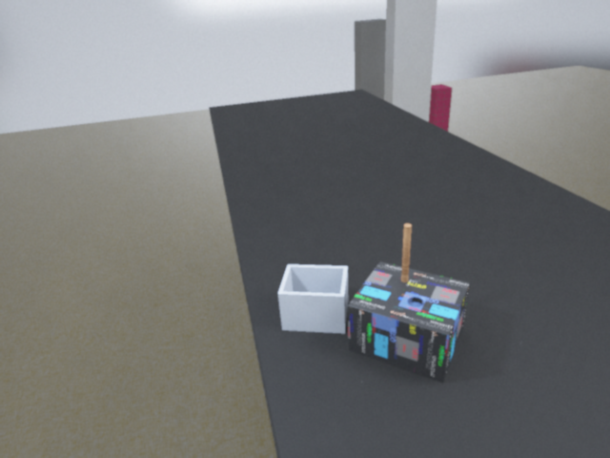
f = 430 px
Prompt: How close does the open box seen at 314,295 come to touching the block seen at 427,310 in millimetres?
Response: 15

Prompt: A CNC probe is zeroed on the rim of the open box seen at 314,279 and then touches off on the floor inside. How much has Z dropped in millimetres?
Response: 48

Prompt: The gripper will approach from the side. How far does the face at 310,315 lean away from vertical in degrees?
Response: 0

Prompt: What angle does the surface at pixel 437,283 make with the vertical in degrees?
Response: 90

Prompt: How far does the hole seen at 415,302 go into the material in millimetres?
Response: 7

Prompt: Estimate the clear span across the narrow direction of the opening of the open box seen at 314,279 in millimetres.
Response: 50

